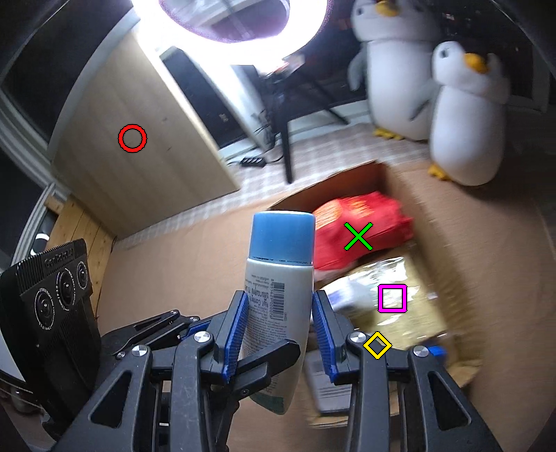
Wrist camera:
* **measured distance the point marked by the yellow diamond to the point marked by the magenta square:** 13.0 centimeters
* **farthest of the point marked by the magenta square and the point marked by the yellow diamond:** the point marked by the magenta square
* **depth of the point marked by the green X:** 20.3 centimeters
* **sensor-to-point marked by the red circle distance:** 33.6 centimeters
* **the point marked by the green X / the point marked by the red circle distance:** 46.2 centimeters
